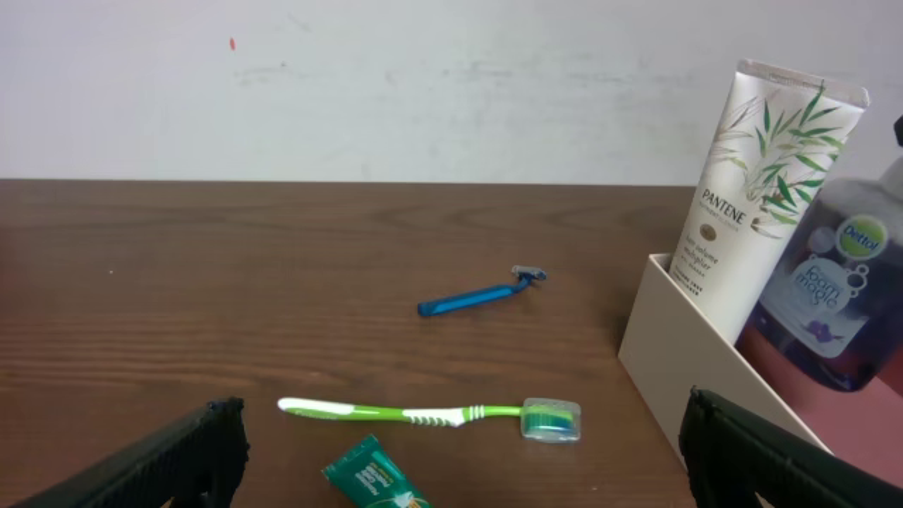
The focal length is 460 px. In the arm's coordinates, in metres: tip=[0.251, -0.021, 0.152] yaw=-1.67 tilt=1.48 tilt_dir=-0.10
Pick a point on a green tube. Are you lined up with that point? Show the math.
Green tube: at (364, 473)
Spot straight below the gripper: below the image
Offset right in the image ~ -0.040 m
Offset up in the image ~ 0.087 m
Image right, in the arm's axes = (cos(yaw), sin(yaw)) = (cos(-1.67), sin(-1.67)) = (-0.099, -0.995)
Image up, in the arm's axes = (-sin(yaw), cos(yaw)) = (0.995, -0.099)
Move = offset right * image right + offset up * image up = -0.040 * (-0.099, -0.995) + 0.087 * (0.995, -0.099) = (0.091, 0.031) m
New position = tip + move = (0.251, -0.021) + (0.091, 0.031) = (0.342, 0.010) m
Distance to move = sqrt(0.091**2 + 0.031**2) = 0.096 m
Lined up (within 0.02 m)? 0.096 >= 0.02, so no
